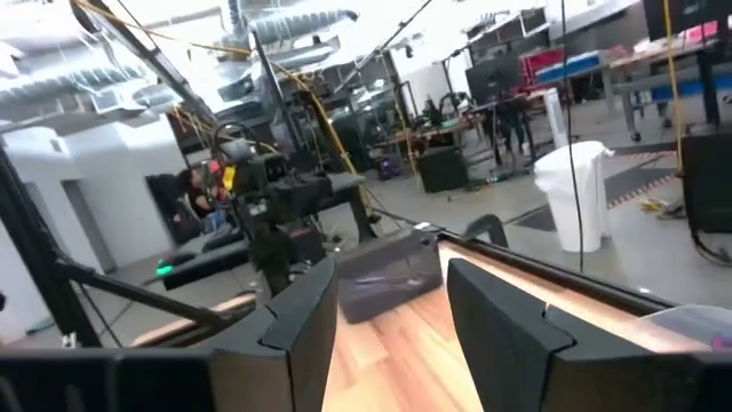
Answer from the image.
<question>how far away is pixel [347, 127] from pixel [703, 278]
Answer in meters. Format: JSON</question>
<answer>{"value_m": 4.670}</answer>
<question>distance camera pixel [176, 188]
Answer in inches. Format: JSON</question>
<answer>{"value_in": 203.7}</answer>
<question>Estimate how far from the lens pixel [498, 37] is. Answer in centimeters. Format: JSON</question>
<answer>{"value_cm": 504.7}</answer>
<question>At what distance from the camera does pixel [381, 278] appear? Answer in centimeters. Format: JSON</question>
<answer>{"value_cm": 56.9}</answer>
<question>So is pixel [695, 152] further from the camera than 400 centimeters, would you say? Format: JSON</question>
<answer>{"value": false}</answer>
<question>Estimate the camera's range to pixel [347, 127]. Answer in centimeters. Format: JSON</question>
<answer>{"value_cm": 569.3}</answer>
